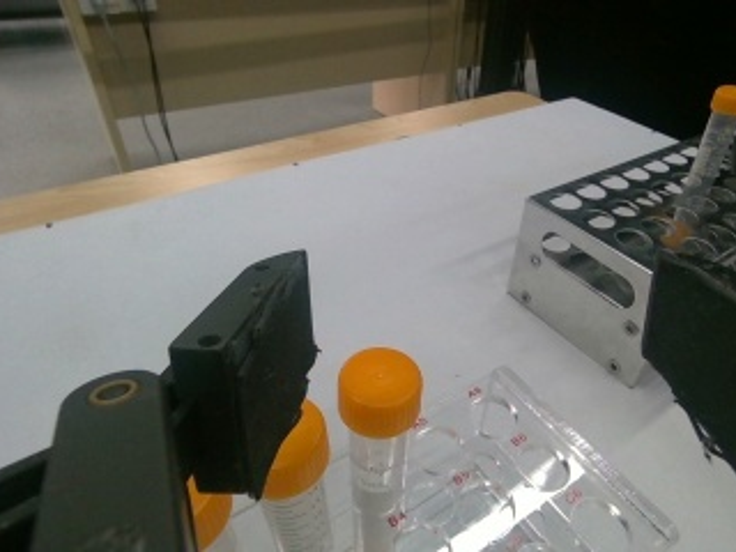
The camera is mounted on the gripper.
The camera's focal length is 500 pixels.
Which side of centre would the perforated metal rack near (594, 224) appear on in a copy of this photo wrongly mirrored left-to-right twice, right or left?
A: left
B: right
B
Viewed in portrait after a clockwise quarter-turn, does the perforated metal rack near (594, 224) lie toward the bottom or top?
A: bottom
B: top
A
